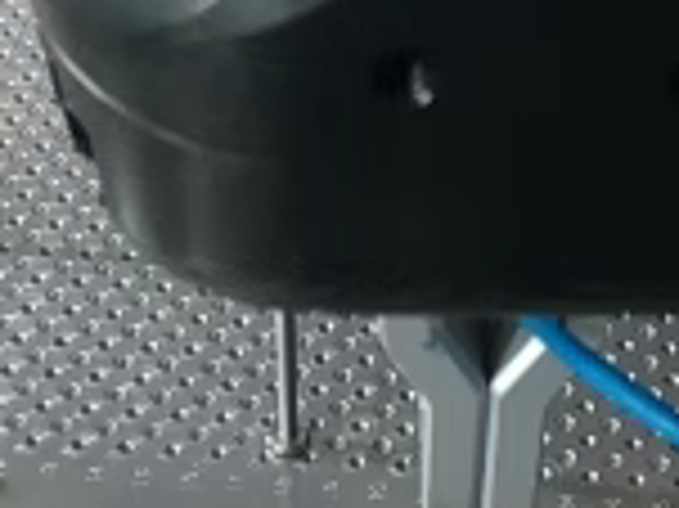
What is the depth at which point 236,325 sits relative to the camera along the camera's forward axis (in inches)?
25.24

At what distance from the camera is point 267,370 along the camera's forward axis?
2.032 ft

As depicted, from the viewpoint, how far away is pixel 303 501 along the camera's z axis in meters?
0.565

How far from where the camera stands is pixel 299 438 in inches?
23.25

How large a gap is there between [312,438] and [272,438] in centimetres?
1.8

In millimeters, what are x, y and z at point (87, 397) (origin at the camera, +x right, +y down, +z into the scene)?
(-112, 64, 606)

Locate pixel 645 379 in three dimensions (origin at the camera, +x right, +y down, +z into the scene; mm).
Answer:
(140, 58, 621)

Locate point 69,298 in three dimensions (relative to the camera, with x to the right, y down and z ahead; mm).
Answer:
(-128, 22, 652)

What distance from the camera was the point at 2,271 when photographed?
0.665 metres

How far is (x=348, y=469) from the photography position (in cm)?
57.8

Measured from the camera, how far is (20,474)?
57.4 cm

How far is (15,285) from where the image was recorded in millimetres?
658

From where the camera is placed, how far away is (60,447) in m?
0.585
